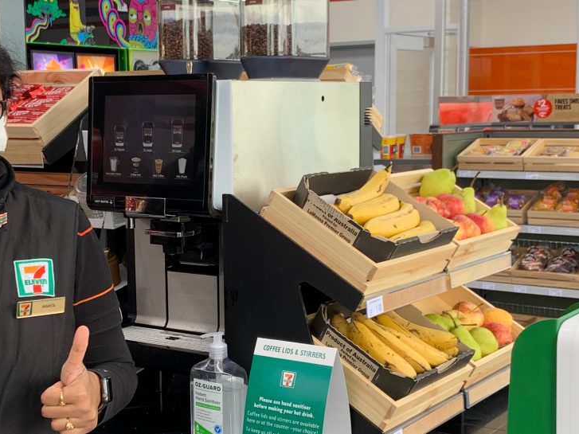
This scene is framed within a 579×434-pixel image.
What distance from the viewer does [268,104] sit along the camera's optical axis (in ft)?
8.06

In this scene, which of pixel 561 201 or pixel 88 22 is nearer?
pixel 561 201

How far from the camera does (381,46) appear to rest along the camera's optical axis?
11732 mm

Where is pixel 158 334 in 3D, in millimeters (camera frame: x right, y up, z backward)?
(-387, -347, -2558)

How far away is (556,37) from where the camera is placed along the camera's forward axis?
937cm

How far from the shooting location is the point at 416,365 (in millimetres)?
2312

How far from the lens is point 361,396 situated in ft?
7.17

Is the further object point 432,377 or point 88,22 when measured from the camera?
point 88,22

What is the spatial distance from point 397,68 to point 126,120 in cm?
963

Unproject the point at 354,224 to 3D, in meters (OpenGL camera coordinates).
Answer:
(0.16, -0.02, -2.14)

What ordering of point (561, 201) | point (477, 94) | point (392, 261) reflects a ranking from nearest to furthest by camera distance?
point (392, 261) < point (561, 201) < point (477, 94)

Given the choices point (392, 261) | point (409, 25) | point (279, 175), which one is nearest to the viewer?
point (392, 261)

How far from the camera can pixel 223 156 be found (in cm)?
231

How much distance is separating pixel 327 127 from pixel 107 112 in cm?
68

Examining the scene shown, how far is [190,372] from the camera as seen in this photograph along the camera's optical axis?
2.29 m

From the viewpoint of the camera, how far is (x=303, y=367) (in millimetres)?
1942

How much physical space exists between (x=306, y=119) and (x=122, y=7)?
7159 millimetres

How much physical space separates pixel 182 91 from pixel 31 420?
1038 mm

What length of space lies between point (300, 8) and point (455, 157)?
323 centimetres

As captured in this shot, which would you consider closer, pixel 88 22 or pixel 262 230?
pixel 262 230

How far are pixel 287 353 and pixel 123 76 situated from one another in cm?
96

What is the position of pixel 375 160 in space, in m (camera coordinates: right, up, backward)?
(0.88, 0.58, -9.07)

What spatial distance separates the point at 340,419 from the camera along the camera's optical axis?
2.07 m
